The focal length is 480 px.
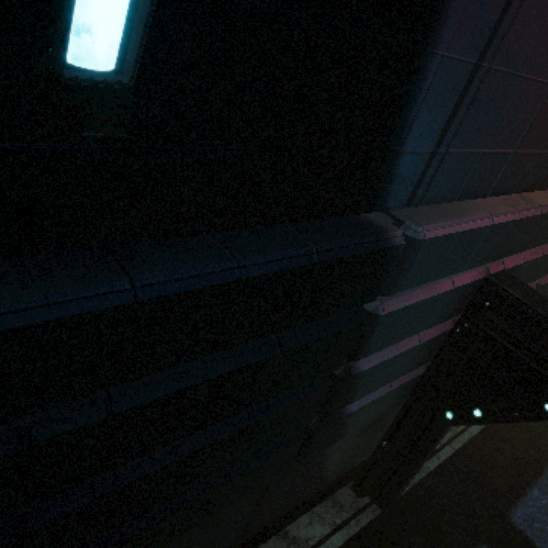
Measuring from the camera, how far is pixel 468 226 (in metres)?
5.24

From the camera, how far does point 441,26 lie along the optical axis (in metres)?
3.23

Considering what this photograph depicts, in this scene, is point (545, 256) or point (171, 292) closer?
point (171, 292)

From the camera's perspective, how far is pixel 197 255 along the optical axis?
10.0 ft

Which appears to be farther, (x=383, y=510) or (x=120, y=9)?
(x=383, y=510)

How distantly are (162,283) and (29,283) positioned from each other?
2.27 ft

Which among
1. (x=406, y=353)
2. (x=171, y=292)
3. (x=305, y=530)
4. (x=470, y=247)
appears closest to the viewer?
(x=171, y=292)

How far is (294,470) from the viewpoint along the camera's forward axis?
282 inches

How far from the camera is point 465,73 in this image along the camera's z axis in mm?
3762

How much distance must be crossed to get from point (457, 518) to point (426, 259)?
6.79m

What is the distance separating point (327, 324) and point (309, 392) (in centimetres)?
101

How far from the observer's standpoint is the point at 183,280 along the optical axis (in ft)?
9.42

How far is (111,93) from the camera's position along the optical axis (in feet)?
6.81

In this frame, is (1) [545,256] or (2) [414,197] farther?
(1) [545,256]

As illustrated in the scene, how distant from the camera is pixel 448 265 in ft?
18.1

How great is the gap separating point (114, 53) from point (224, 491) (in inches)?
182

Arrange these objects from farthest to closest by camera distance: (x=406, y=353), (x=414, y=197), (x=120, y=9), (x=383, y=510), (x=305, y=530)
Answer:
(x=383, y=510)
(x=305, y=530)
(x=406, y=353)
(x=414, y=197)
(x=120, y=9)

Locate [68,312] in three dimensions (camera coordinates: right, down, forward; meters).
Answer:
(-1.03, 0.19, 2.42)

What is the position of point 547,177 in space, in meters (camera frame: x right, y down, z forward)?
(3.69, -1.32, 6.56)

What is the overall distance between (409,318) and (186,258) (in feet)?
11.6

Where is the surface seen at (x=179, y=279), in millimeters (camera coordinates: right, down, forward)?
(-560, 24, 2851)

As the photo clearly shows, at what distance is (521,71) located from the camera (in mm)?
4323

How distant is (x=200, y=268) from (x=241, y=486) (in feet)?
11.5
